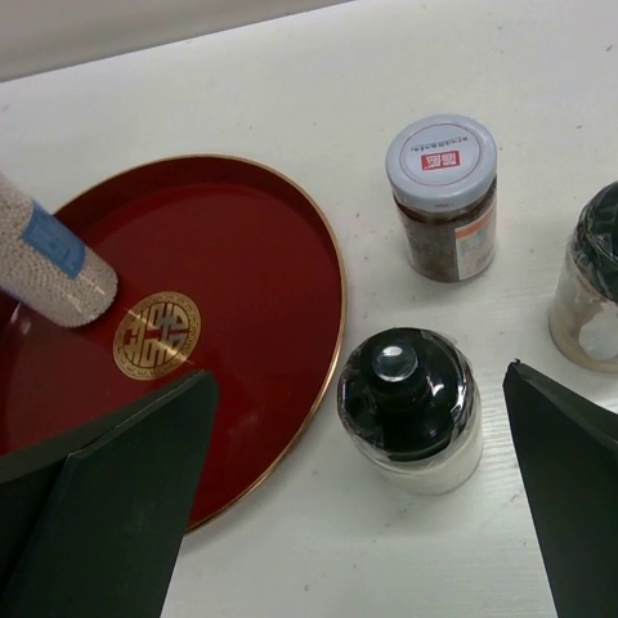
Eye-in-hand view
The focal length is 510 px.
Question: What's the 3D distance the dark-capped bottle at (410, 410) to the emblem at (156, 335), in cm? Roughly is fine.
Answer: 25 cm.

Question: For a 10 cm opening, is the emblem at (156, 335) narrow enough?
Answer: Yes.

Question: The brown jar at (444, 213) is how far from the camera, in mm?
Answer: 277 mm.

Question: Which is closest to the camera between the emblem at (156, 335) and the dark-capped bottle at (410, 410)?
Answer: The dark-capped bottle.

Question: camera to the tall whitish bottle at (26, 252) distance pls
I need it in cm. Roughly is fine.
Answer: 33 cm.

